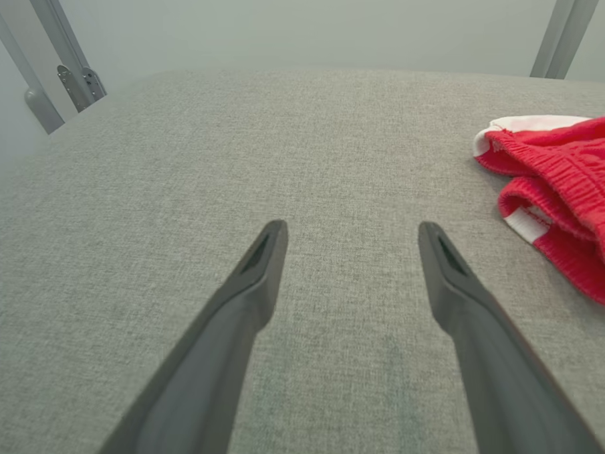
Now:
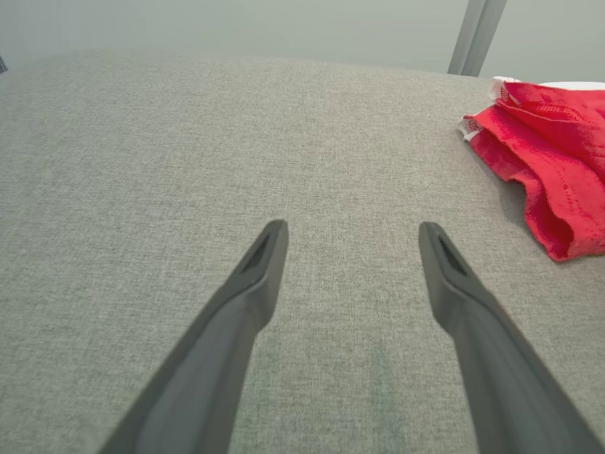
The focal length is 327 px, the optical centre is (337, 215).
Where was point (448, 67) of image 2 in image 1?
[531, 70]
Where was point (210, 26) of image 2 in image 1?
[285, 40]
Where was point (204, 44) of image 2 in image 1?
[278, 58]
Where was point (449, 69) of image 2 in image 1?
[532, 73]
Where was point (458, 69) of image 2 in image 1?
[542, 73]
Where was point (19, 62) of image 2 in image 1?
[117, 82]
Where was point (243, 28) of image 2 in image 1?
[316, 41]
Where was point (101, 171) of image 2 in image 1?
[214, 198]
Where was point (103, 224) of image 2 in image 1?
[223, 255]
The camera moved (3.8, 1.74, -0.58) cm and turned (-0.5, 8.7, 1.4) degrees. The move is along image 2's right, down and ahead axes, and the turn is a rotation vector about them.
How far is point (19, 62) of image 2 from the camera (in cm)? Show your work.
Match in image 1: (117, 82)
Lens distortion: too large to triangulate
Estimated depth ≈ 66.4 cm
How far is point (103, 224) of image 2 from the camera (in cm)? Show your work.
Match in image 1: (223, 255)
Lens distortion: small
With the camera's turn undone = (223, 255) rotated by (0.5, -8.7, -1.4) degrees = (165, 258)
Shift in x = 165 - 103 = 62 px
Pixels from centre = 165 - 337 = -172 px
Depth = (focal length × move right - pixels from centre × move ahead) / shift = (327 × 3.8 - (-172) × (-0.58)) / 62 = (1242.6 - 99.76) / 62 = 1142.84 / 62 = 18.4 cm
